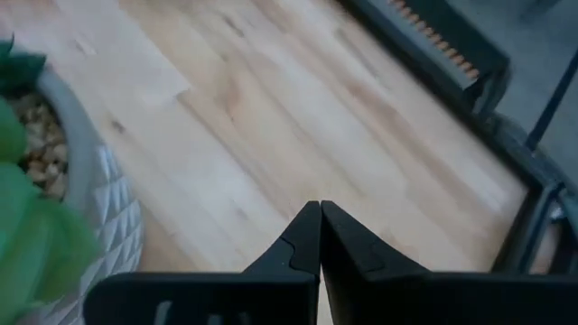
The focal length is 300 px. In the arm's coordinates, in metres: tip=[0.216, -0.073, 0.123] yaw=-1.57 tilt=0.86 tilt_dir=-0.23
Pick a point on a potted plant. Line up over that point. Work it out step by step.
Potted plant: at (49, 208)
Where the gripper would land: (259, 267)
Offset right in the image ≈ -0.081 m
Offset up in the image ≈ -0.009 m (as if seen from straight overhead; perspective puts the point's pixel above the landing spot)
Image right, in the arm's axes = (cos(yaw), sin(yaw)) = (cos(-1.57), sin(-1.57)) = (0.001, -1.000)
Image up, in the arm's axes = (-sin(yaw), cos(yaw)) = (1.000, 0.001)
Move = offset right · image right + offset up · image up = -0.081 · (0.001, -1.000) + (-0.009) · (1.000, 0.001) = (-0.009, 0.081) m
New position = tip + move = (0.216, -0.073) + (-0.009, 0.081) = (0.207, 0.008) m
Length of the move = √((-0.009)² + 0.081²) = 0.081 m
Lined up before moving (within 0.02 m)? 0.081 ≥ 0.02, so no
